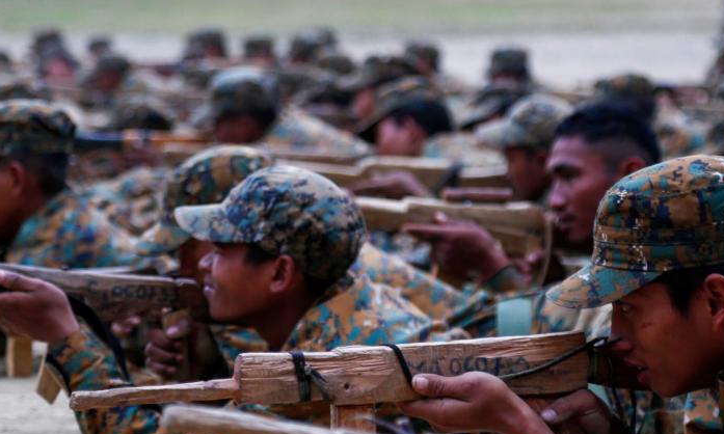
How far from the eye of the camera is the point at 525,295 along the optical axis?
18.9 feet

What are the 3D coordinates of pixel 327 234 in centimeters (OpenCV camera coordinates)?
(-10, 5, 464)

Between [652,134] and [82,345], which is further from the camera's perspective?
[652,134]

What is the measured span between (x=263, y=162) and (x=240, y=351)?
754 mm

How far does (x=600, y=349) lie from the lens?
358 centimetres

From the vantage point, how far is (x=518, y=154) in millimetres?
7828

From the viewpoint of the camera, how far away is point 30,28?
37451mm

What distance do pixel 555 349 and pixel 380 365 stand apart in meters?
0.45

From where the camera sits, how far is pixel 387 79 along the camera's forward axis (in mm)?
13954

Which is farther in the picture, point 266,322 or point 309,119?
point 309,119

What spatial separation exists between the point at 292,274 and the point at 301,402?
1.29 m

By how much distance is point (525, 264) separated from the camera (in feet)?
21.8

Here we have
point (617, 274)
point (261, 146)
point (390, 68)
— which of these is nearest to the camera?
point (617, 274)

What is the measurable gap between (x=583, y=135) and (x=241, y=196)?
1.94m

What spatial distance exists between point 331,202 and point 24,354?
1.63 meters

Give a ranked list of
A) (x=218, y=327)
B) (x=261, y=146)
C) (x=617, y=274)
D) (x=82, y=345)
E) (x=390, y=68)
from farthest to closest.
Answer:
(x=390, y=68), (x=261, y=146), (x=218, y=327), (x=82, y=345), (x=617, y=274)

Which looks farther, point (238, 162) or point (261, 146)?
point (261, 146)

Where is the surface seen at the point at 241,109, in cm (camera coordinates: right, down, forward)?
(-72, -64, 998)

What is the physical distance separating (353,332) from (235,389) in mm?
1383

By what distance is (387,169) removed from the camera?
28.5ft

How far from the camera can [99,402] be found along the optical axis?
357 centimetres

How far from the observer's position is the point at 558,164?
618 centimetres

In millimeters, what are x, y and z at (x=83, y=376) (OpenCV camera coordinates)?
(-755, 432, 4501)
